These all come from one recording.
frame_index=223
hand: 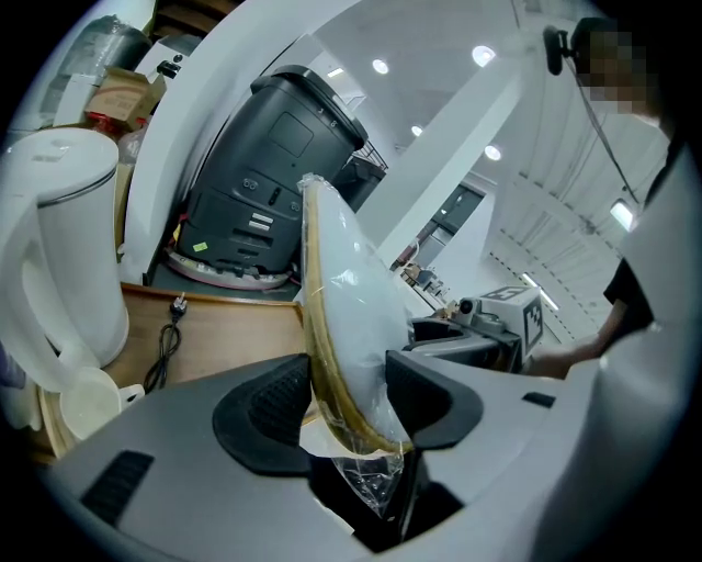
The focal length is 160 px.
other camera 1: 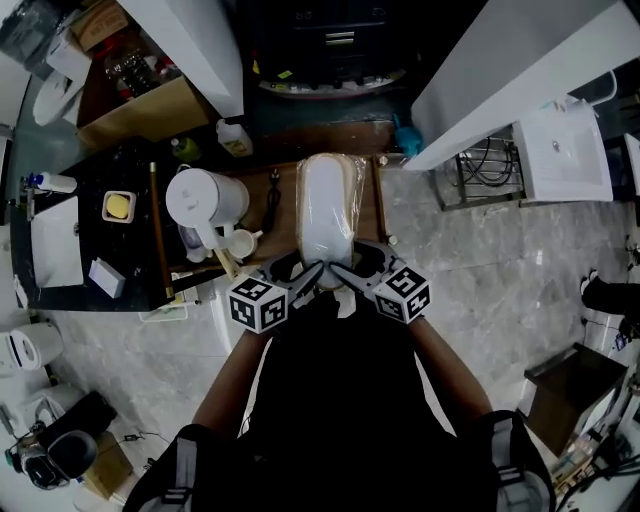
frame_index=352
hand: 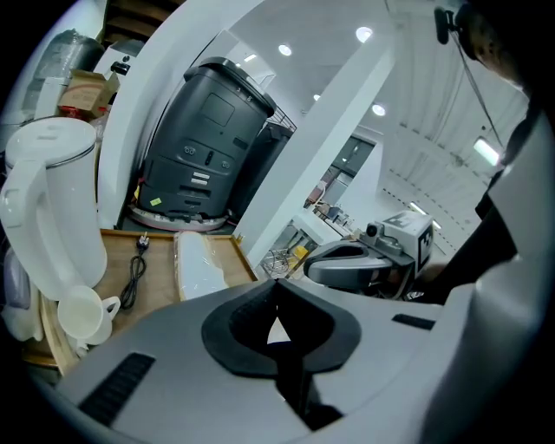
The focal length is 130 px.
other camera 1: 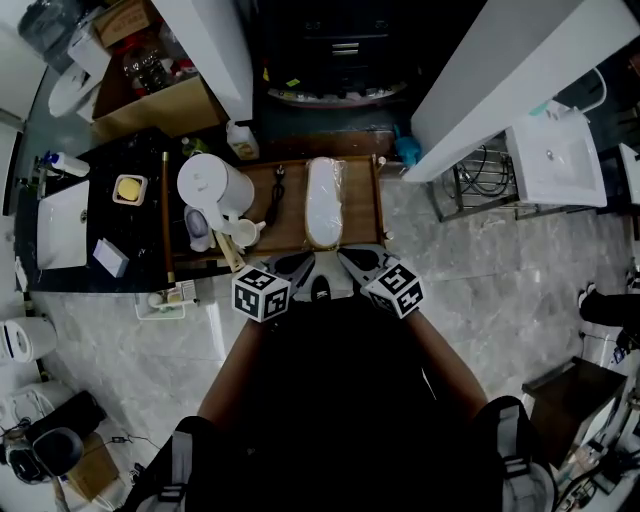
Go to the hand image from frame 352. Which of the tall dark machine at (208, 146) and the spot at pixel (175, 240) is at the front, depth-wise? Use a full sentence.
In the depth comparison of the tall dark machine at (208, 146) and the spot at pixel (175, 240), the closer one is the spot at pixel (175, 240).
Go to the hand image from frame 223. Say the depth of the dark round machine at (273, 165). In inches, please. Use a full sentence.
The dark round machine at (273, 165) is at a depth of 20.4 inches.
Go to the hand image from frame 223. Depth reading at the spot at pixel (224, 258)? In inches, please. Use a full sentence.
The estimated depth of the spot at pixel (224, 258) from the camera is 24.7 inches.
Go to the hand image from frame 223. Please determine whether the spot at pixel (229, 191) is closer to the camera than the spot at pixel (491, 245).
Yes.
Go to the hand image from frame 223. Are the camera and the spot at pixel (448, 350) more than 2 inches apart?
Yes.
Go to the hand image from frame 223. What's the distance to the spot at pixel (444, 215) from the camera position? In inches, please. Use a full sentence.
The spot at pixel (444, 215) appears at a camera distance of 197.6 inches.
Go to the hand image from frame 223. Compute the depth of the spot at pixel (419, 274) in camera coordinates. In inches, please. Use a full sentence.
The spot at pixel (419, 274) lies at roughly 143.0 inches from the camera.
